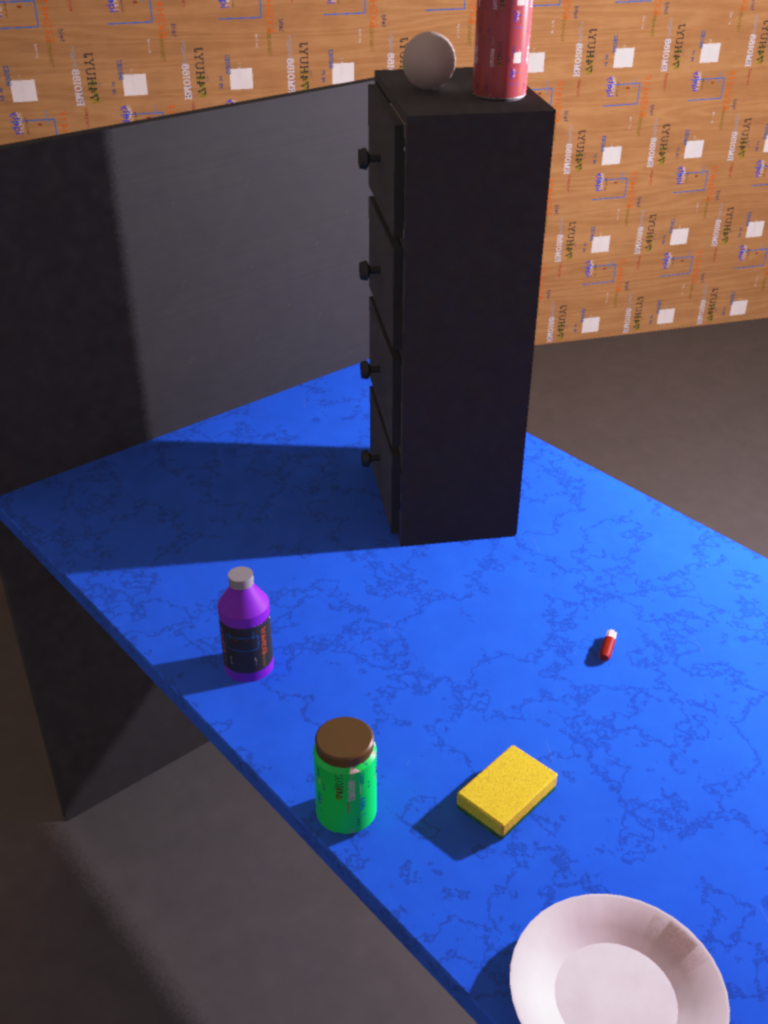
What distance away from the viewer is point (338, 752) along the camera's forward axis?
3.476ft

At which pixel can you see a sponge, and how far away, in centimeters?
(506, 791), 113.8 centimeters

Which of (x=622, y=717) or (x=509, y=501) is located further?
(x=509, y=501)

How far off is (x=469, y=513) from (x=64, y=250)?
2.365ft

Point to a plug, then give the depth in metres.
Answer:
[607,646], 1.350 metres

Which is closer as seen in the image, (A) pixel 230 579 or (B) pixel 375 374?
(A) pixel 230 579

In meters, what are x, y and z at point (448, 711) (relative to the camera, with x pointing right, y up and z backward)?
(0.079, -0.244, -1.272)

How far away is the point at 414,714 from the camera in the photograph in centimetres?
126.8

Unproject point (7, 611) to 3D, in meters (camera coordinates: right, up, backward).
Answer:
(-0.951, -0.251, -2.626)

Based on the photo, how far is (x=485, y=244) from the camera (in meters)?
1.306

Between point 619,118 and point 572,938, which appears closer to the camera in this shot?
point 572,938

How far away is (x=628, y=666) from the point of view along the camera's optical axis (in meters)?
1.339

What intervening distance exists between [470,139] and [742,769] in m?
0.801

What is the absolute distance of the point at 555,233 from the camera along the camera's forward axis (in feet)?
12.091

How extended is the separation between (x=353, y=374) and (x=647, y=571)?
2.503 feet

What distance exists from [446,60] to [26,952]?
1.622 m

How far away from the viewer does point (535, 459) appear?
69.27 inches

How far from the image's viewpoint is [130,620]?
55.57 inches

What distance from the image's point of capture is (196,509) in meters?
1.633
